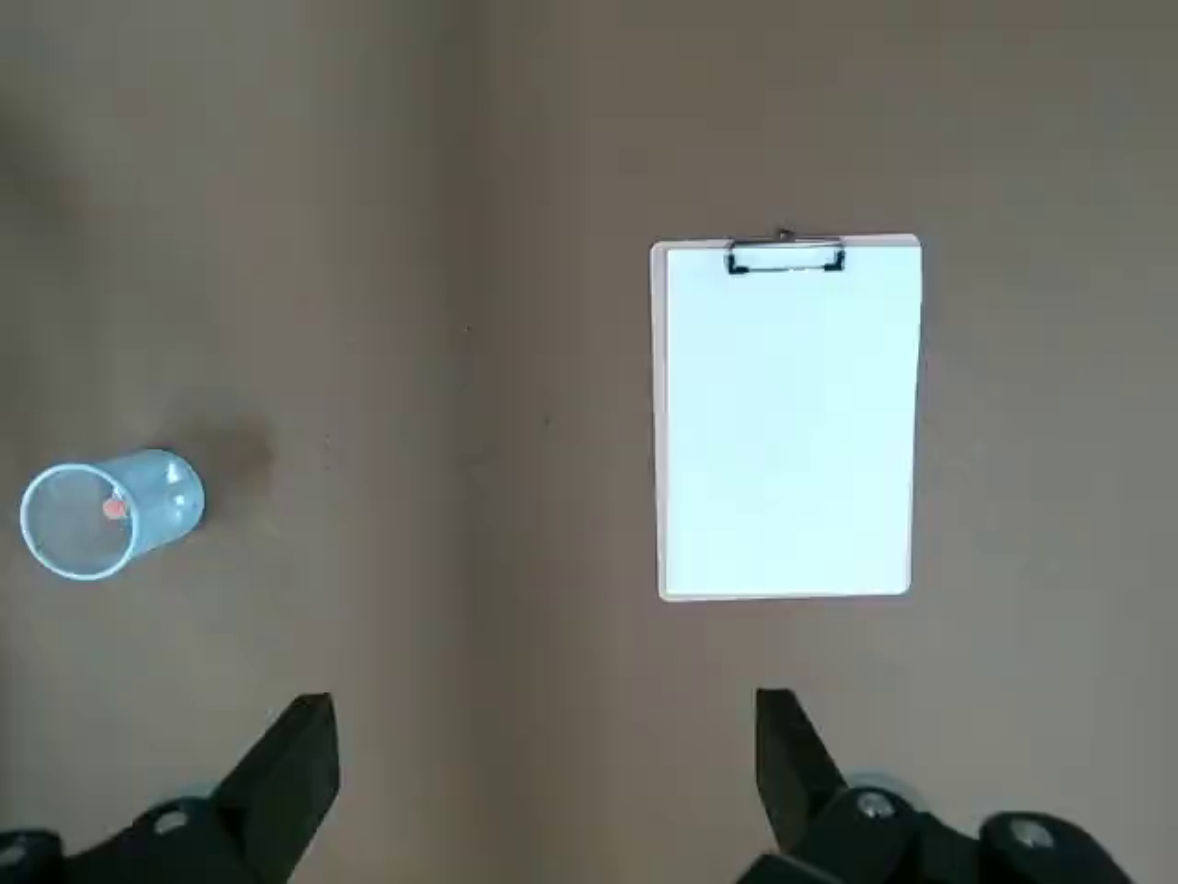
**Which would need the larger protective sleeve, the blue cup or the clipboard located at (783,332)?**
the clipboard

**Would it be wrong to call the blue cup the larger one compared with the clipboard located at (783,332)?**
yes

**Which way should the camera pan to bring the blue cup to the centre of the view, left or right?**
left

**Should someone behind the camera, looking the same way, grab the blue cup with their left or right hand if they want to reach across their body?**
right

